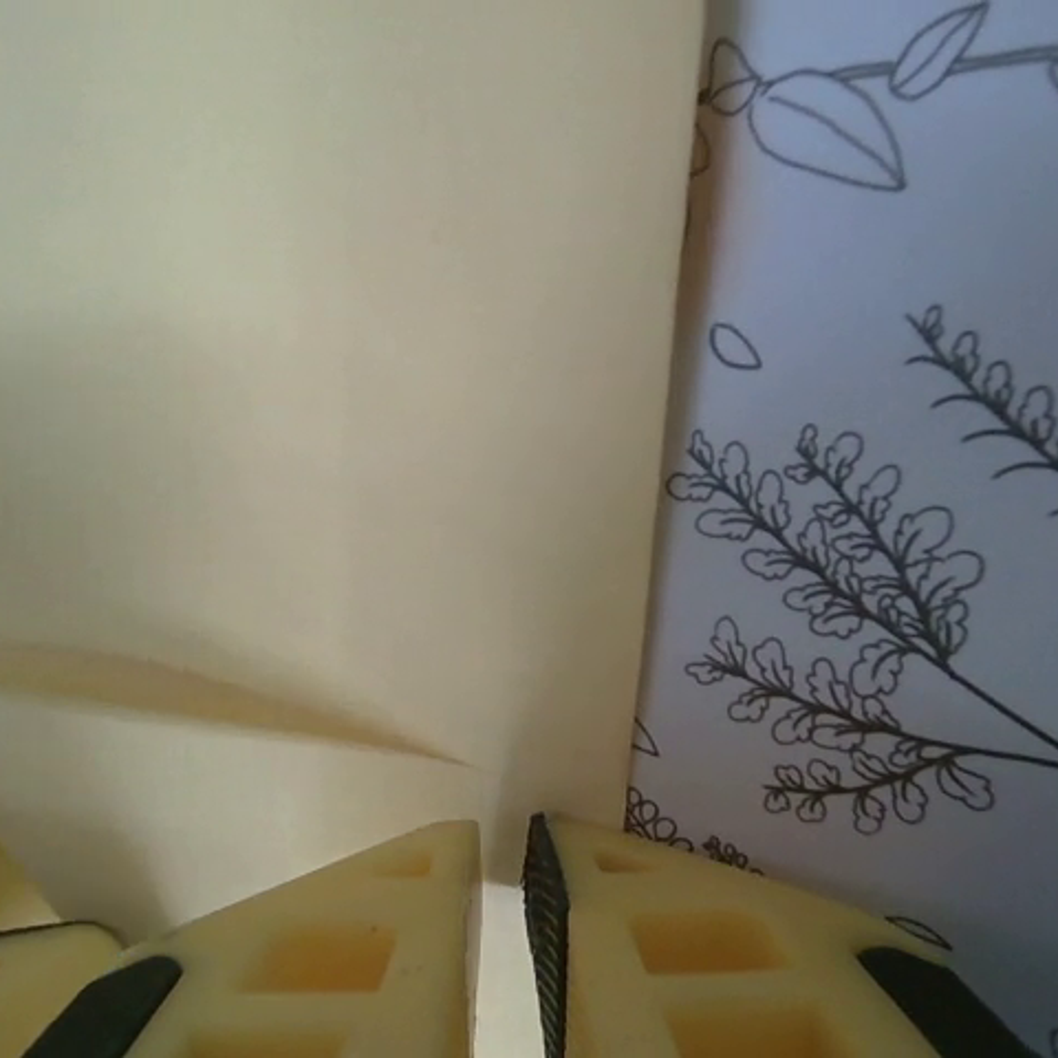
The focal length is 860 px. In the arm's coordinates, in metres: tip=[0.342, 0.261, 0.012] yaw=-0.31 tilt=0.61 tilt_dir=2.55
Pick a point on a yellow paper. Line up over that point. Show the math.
Yellow paper: at (263, 571)
Where the gripper would land: (517, 856)
Offset right in the picture ≈ -0.032 m
Offset up in the picture ≈ 0.029 m
Picture right, in the arm's axes = (cos(yaw), sin(yaw)) = (cos(-0.31), sin(-0.31)) = (0.952, -0.305)
Picture up, in the arm's axes = (-sin(yaw), cos(yaw)) = (0.305, 0.952)
Move = offset right · picture right + offset up · picture up = -0.032 · (0.952, -0.305) + 0.029 · (0.305, 0.952) = (-0.022, 0.037) m
Target = tip + move = (0.342, 0.261) + (-0.022, 0.037) = (0.320, 0.298) m
Distance to move = √((-0.022)² + 0.037²) = 0.043 m
Lined up before the move (within 0.02 m)? 0.043 ≥ 0.02, so no
